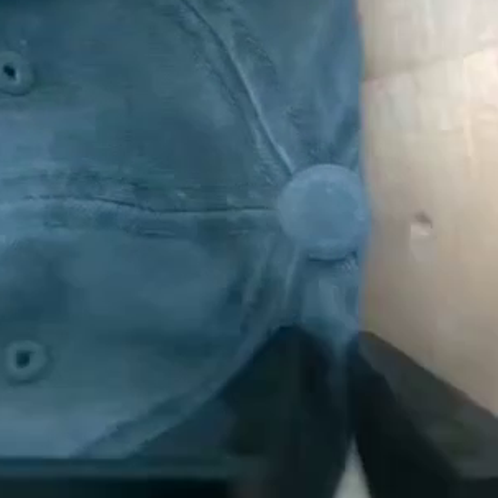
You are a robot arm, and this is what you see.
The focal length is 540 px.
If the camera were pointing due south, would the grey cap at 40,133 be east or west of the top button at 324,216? East
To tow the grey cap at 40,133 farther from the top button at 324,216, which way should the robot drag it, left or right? Left
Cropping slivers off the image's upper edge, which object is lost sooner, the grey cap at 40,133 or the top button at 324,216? The grey cap
